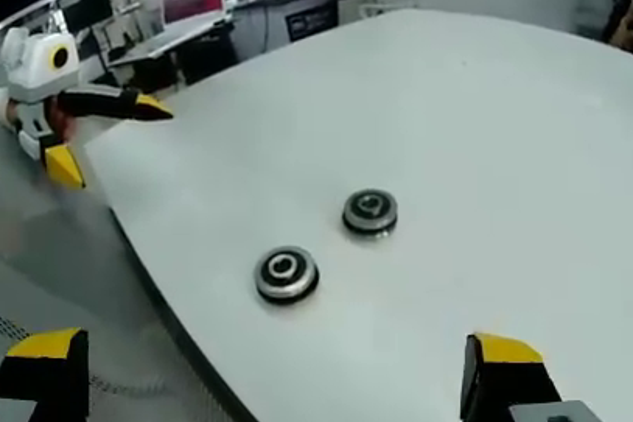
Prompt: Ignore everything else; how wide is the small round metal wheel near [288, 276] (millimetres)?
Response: 41 millimetres

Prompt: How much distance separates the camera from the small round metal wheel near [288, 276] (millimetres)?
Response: 205 millimetres

